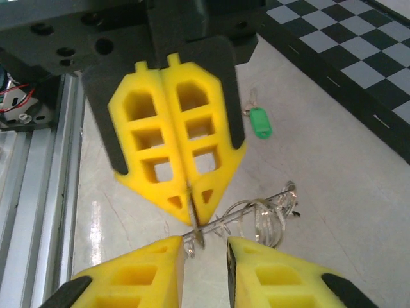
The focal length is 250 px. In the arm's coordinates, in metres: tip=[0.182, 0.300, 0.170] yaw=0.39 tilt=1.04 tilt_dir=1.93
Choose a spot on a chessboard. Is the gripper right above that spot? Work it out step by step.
Chessboard: at (358, 58)
Where the gripper would land: (196, 290)
Gap right in the picture ≈ 0.215 m
Gap up in the picture ≈ 0.273 m
Picture right, in the arm's axes = (cos(yaw), sin(yaw)) = (cos(0.39), sin(0.39)) = (0.925, 0.380)
Picture up, in the arm's axes = (-sin(yaw), cos(yaw)) = (-0.380, 0.925)
Move = gap right × picture right + gap up × picture up = 0.215 × (0.925, 0.380) + 0.273 × (-0.380, 0.925) = (0.095, 0.334) m
Goal = tip + move = (0.182, 0.300) + (0.095, 0.334) = (0.277, 0.634) m
Length of the move = √(0.095² + 0.334²) = 0.347 m
Lined up (within 0.02 m)? 0.347 ≥ 0.02, so no
